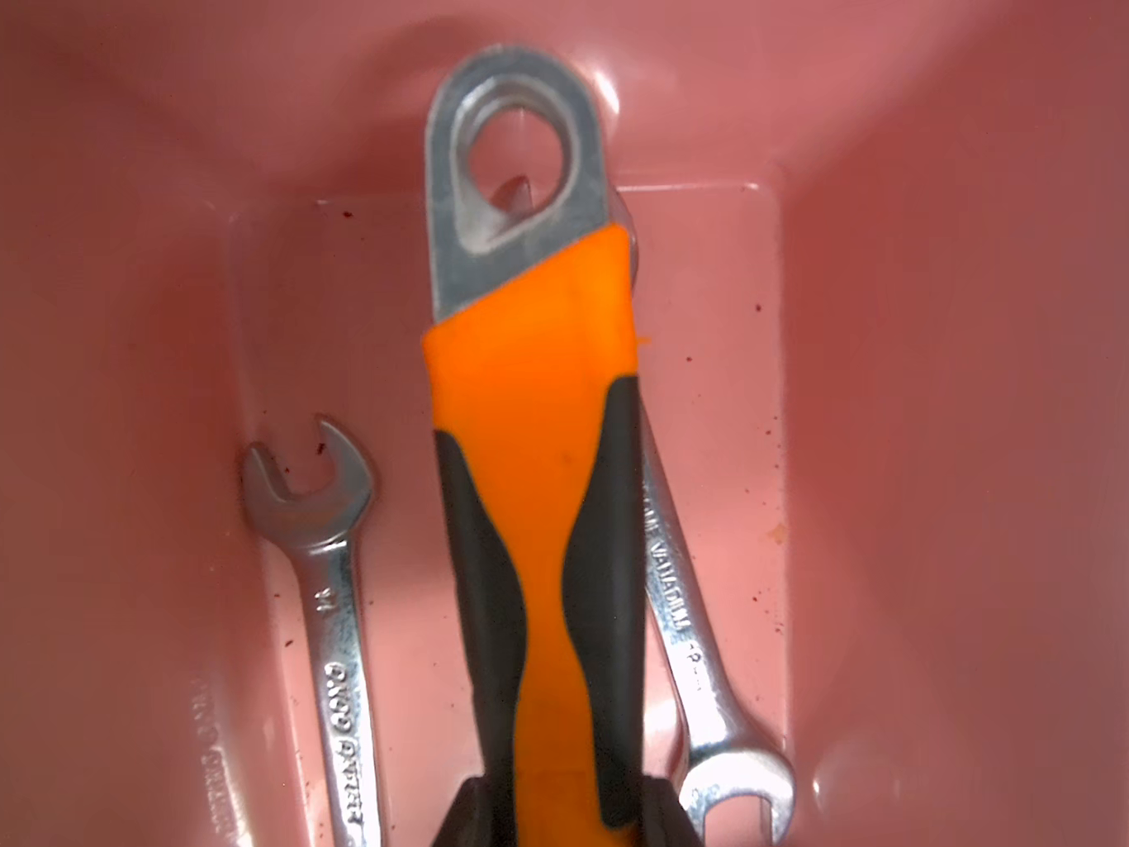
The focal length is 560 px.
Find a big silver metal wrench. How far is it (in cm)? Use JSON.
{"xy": [307, 525], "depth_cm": 13.3}
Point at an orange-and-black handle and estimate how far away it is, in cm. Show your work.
Pixel: (528, 342)
Opposite edges: (445, 504), (640, 493)
Apparent size = sqrt((640 - 445)^2 + (504 - 493)^2) = 195 px
True size ≈ 3.0 cm
Distance = focal length * true size / apparent size = 560 * 3.0 / 195 = 8.6 cm
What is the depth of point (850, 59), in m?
0.091
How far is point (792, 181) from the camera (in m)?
0.128
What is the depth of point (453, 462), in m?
0.083
